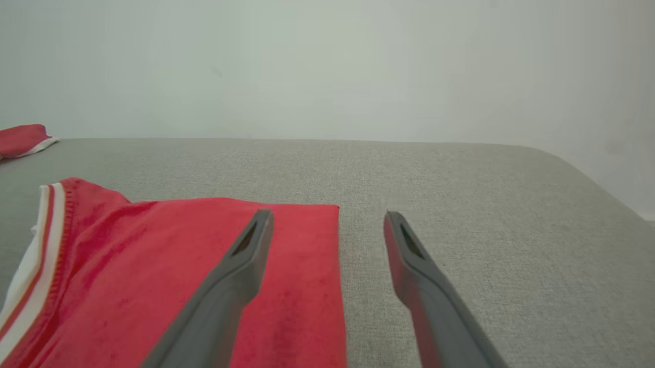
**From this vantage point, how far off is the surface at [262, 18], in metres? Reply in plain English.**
It's about 0.552 meters away.

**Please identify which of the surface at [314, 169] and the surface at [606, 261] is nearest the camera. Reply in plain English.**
The surface at [606, 261] is closest.

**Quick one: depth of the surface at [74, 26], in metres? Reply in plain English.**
Roughly 0.596 meters.

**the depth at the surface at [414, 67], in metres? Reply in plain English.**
It's 0.572 meters away.

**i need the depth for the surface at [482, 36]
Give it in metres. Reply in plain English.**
I'd estimate 0.528 meters.

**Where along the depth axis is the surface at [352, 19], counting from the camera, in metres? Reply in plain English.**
Roughly 0.538 meters.

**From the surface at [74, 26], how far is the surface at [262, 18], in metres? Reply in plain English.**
I'd say 0.432 meters.

